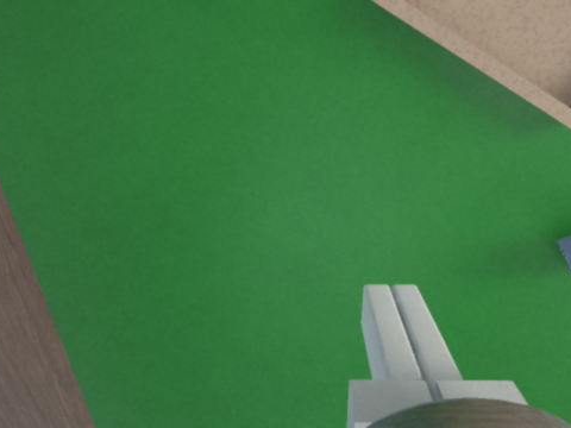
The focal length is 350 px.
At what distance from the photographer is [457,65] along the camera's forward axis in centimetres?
20.2

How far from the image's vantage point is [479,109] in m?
0.208

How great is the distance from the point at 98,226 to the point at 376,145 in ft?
0.997

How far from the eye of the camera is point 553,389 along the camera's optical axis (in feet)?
0.930

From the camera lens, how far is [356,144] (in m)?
0.246

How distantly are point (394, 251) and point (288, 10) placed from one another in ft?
0.614

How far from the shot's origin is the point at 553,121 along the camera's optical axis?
0.647 ft

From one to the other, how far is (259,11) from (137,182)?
7.51 inches

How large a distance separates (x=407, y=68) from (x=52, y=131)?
0.318 meters

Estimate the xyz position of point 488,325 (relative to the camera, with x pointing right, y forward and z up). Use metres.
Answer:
(0.166, 0.277, -0.091)

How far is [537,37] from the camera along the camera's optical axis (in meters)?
0.180

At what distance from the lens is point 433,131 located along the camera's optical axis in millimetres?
223

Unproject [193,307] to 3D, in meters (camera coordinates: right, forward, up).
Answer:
(-0.101, 0.396, -0.103)

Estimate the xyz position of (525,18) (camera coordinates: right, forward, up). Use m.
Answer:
(0.127, 0.178, 0.103)

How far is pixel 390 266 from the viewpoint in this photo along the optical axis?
0.283 metres

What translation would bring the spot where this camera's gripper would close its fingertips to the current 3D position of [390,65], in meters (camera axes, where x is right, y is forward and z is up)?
(0.023, 0.071, 0.130)

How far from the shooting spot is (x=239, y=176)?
29.3cm

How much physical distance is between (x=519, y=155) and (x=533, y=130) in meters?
0.016

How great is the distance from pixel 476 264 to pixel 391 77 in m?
0.150
